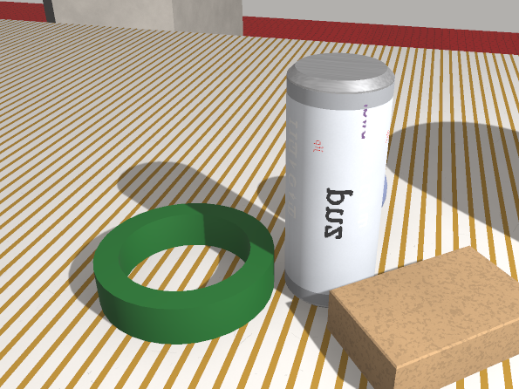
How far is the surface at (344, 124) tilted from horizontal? About 90 deg.
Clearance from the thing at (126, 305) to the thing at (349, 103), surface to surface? About 0.006 metres.
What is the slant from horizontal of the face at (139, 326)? About 90 deg.
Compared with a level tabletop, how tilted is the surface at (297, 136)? About 90 deg.
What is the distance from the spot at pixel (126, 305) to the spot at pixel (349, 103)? About 0.152 metres.
